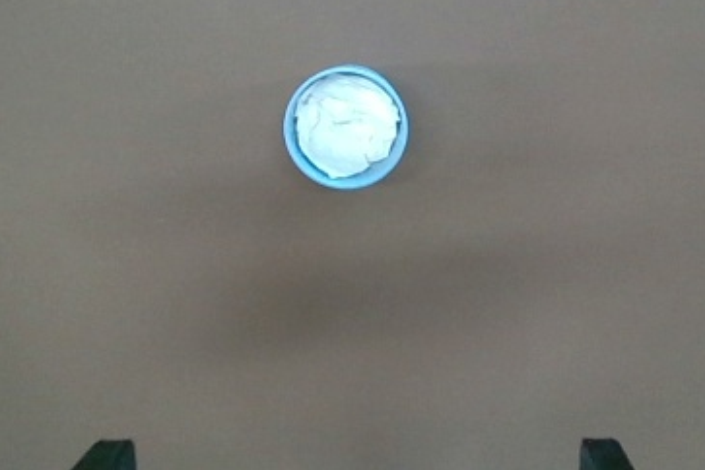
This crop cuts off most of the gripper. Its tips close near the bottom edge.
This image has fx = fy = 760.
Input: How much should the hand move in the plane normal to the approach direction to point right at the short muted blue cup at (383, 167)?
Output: 0.7 cm to the left and 3.4 cm up
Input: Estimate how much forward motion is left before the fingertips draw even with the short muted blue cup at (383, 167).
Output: 35.0 cm
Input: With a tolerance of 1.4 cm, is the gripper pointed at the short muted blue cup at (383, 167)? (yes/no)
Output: no
